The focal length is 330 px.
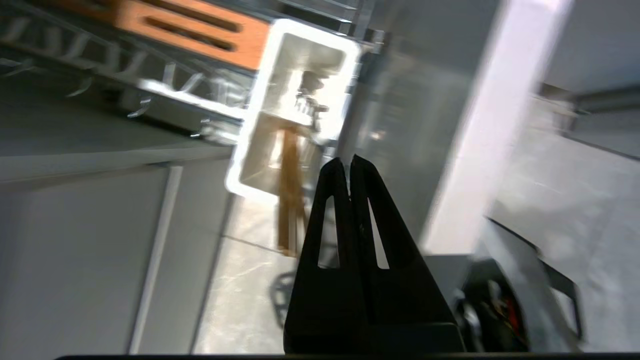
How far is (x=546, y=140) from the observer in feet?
2.704

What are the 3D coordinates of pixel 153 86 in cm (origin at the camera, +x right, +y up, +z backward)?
(-20.3, 12.2, -40.0)

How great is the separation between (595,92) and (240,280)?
1.010 metres

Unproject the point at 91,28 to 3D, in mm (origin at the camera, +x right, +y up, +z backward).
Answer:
(-248, 172, -354)

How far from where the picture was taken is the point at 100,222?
1.163 feet

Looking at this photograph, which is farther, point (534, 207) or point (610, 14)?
point (534, 207)

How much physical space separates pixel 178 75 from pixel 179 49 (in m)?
0.066

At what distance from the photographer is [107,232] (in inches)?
14.57

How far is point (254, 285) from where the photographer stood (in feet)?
3.185

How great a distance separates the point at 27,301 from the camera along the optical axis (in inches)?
11.22

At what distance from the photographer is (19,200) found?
256 millimetres

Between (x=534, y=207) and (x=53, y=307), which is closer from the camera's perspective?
(x=53, y=307)

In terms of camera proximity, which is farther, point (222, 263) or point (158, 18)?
point (222, 263)

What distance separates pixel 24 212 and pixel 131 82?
202 millimetres

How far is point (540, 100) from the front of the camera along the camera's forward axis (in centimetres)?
79.9

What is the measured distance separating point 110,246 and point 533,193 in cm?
95.5

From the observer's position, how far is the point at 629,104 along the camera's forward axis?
0.621 meters

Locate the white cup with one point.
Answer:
(292, 107)
